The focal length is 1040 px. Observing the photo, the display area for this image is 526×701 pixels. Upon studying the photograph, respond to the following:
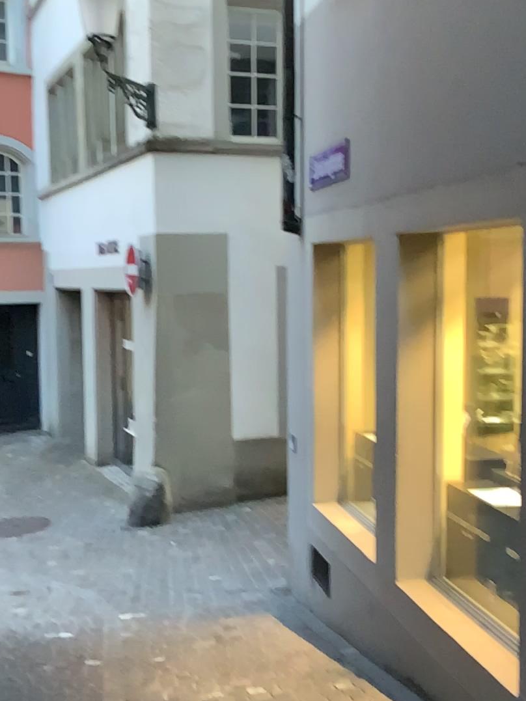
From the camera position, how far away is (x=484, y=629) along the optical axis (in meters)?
4.35

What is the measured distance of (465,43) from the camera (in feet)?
13.5

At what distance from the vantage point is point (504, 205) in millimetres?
3929

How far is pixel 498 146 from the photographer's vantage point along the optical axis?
12.5 ft

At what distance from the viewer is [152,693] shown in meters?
4.82

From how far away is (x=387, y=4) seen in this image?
194 inches
